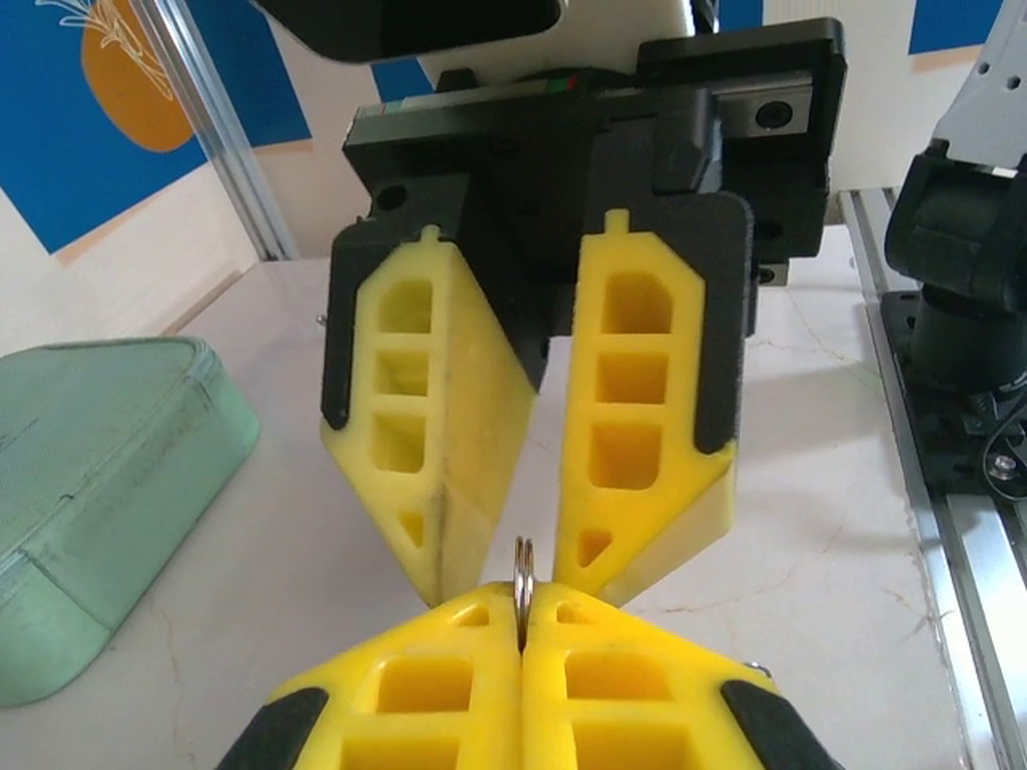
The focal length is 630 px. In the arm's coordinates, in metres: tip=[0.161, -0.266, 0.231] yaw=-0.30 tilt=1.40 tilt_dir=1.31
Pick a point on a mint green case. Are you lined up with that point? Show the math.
Mint green case: at (97, 482)
Where the gripper would land if it went straight down: below the image
Error right in the image ≈ -0.294 m
Error up in the image ≈ 0.219 m
Image right, in the arm's axes = (cos(yaw), sin(yaw)) = (cos(-0.30), sin(-0.30)) = (0.955, -0.296)
Image up, in the arm's axes = (-sin(yaw), cos(yaw)) = (0.296, 0.955)
Move = error right × image right + error up × image up = -0.294 × (0.955, -0.296) + 0.219 × (0.296, 0.955) = (-0.216, 0.296) m
New position = tip + move = (0.161, -0.266) + (-0.216, 0.296) = (-0.055, 0.030) m
Distance to move = √((-0.216)² + 0.296²) = 0.366 m
Lined up (within 0.02 m)? 0.366 ≥ 0.02, so no
